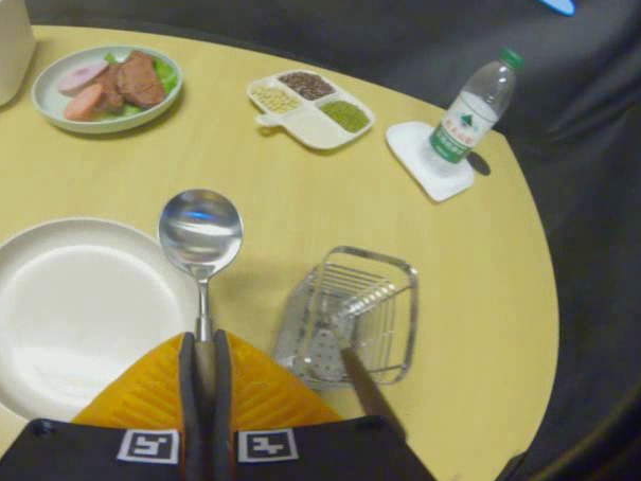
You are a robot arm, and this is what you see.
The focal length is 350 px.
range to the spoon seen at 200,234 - 6.0 in
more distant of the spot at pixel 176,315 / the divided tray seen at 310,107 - The divided tray seen at 310,107
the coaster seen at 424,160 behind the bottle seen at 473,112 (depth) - 4.3 in
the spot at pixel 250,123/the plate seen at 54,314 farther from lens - The spot at pixel 250,123
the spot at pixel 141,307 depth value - 10.2 in
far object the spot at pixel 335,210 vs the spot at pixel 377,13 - The spot at pixel 377,13
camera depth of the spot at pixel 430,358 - 13.5 in
